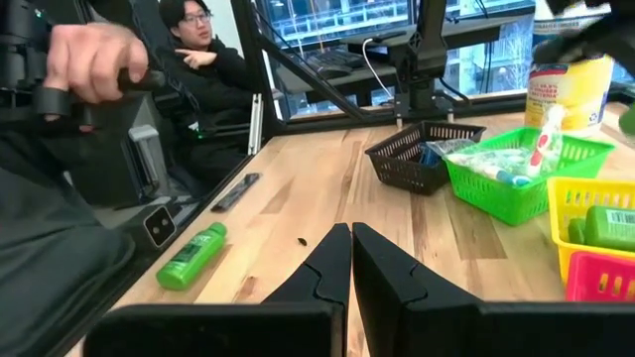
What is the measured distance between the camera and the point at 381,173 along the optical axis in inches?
18.94

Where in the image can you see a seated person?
(203, 68)

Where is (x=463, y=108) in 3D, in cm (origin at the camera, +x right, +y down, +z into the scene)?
(30.9, -16.0, 71.4)

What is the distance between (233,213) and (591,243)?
41.8 centimetres

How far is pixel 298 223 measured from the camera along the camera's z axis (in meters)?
0.43

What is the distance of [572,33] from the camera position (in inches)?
10.85

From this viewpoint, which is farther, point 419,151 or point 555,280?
point 419,151

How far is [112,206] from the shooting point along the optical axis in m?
2.84

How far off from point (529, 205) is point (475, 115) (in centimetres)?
41.4

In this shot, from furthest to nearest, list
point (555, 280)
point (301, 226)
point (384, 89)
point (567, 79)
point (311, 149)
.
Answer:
point (384, 89) → point (311, 149) → point (567, 79) → point (301, 226) → point (555, 280)

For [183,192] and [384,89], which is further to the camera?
[183,192]

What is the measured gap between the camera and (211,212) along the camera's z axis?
1.637ft

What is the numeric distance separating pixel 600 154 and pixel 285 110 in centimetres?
65.8

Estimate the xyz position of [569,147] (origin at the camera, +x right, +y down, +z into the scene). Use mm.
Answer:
(302, -41, 395)

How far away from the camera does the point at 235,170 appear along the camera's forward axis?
646 mm

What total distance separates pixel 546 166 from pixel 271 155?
0.49 meters

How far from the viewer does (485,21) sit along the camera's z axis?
45.85 inches

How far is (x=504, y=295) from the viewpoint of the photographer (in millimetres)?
275
